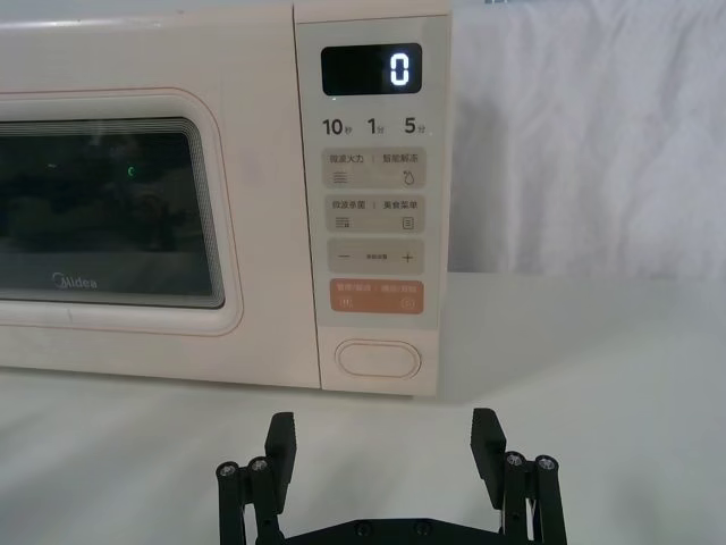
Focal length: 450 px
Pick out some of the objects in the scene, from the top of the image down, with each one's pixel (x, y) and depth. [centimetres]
- white curtain: [590, 135]; 53.9 cm
- white microwave oven: [246, 193]; 26.8 cm

